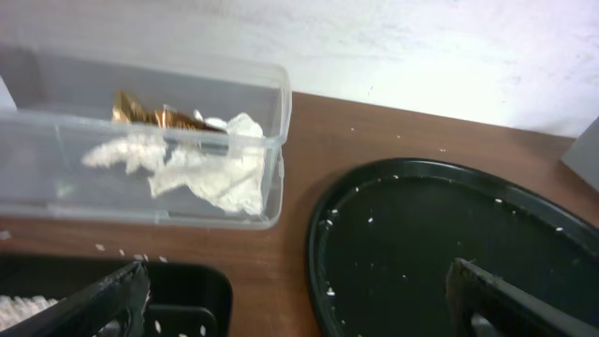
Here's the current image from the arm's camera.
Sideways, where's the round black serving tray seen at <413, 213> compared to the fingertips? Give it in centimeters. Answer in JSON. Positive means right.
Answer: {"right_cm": 13}
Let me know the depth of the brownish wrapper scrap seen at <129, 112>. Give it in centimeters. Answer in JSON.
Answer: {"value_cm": 37}
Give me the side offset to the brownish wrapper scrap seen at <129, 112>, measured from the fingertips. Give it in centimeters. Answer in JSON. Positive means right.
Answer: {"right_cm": -21}
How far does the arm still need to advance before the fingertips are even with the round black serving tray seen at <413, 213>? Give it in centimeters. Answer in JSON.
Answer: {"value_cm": 23}
